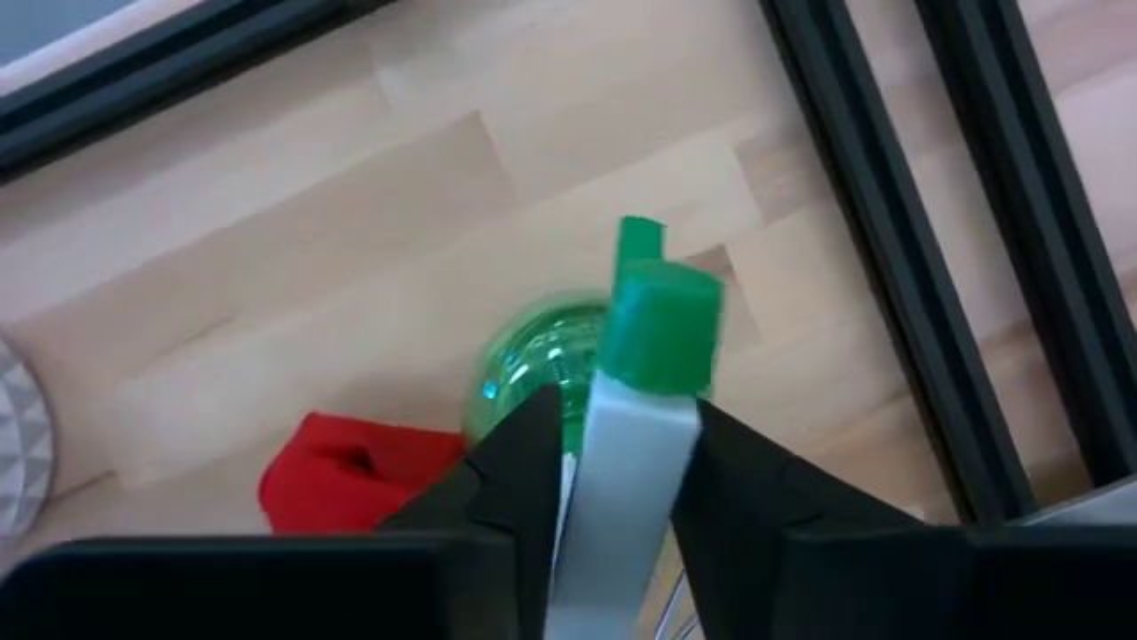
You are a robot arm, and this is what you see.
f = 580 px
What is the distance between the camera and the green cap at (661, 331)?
0.071m.

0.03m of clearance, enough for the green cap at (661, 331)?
Yes.

